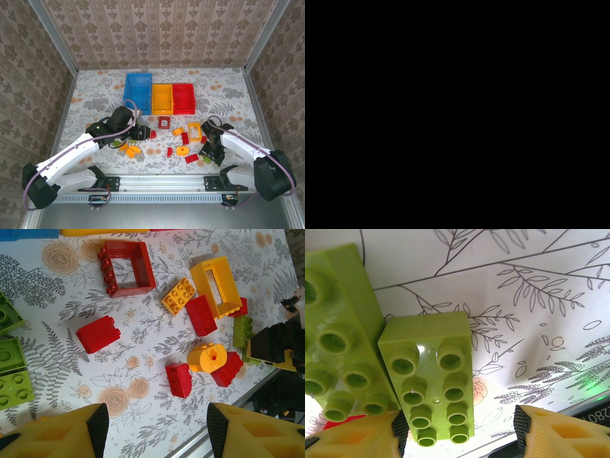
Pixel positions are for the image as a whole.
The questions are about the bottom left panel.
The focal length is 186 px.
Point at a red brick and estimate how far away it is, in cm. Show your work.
Position in the image: (97, 333)
Opposite edges: (92, 322), (105, 346)
Apparent size = √((105 - 92)² + (346 - 322)²) = 27 px
Physical size ≈ 3.1 cm
Depth = focal length × physical size / apparent size = 186 × 3.1 / 27 = 21.4 cm
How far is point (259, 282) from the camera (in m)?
0.436
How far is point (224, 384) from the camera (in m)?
0.326
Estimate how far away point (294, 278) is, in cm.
52.1
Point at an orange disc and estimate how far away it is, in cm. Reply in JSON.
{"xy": [206, 358], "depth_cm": 29.1}
